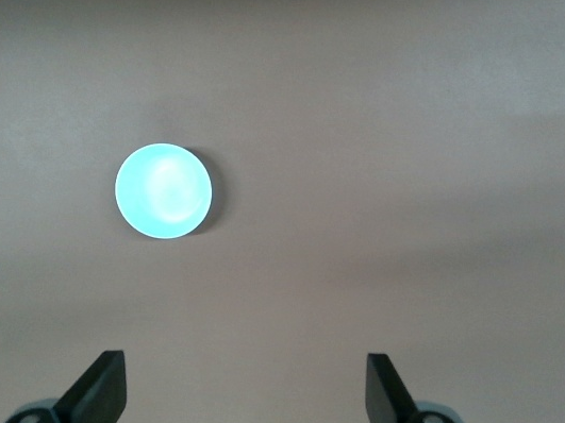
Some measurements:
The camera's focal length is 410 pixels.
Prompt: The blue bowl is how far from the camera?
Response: 22 in

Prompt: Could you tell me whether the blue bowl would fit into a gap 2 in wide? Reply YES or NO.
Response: NO

